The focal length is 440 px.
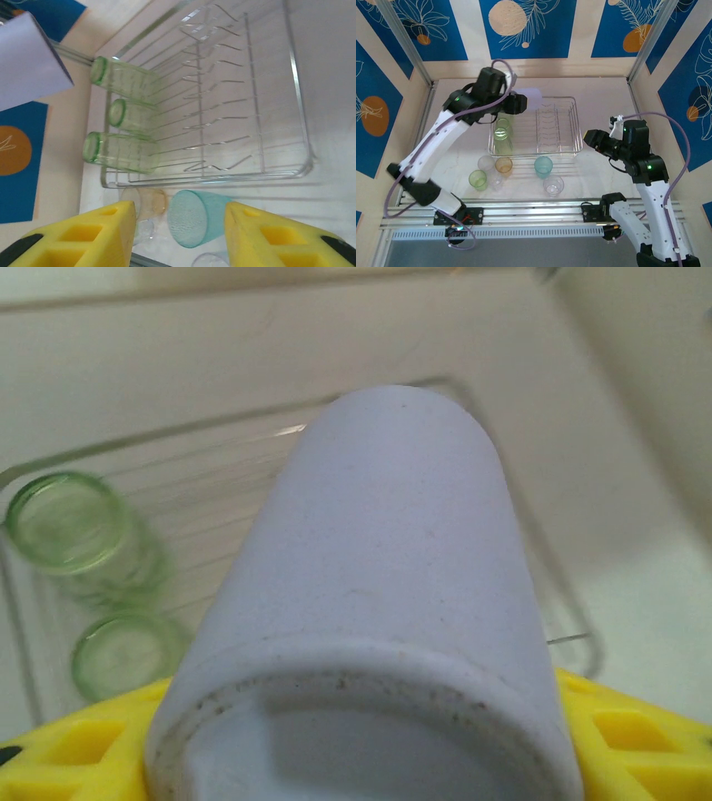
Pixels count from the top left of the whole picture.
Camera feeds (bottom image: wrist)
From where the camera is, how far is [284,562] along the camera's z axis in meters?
0.07

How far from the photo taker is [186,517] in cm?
42.6

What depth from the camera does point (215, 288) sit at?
1.719ft

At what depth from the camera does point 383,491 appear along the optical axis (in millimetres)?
82

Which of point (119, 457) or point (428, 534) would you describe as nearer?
point (428, 534)

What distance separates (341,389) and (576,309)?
1.535 feet

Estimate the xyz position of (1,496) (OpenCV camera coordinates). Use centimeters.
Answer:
(-32.0, -3.3, 39.0)

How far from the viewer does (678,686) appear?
512 millimetres

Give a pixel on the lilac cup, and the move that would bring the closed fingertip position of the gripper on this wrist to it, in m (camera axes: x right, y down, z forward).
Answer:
(379, 567), offset (0.002, -0.030, -0.028)

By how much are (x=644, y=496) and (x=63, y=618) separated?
2.285 ft

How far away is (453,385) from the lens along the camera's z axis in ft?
1.87

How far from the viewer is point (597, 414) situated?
0.62 m

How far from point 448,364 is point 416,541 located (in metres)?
0.57

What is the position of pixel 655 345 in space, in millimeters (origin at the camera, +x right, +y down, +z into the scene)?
(435, -275, 632)

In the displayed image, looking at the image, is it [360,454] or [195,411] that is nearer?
[360,454]

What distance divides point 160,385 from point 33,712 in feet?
1.07

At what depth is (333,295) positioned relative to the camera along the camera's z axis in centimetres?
56.5

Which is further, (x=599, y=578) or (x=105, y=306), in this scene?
(x=599, y=578)
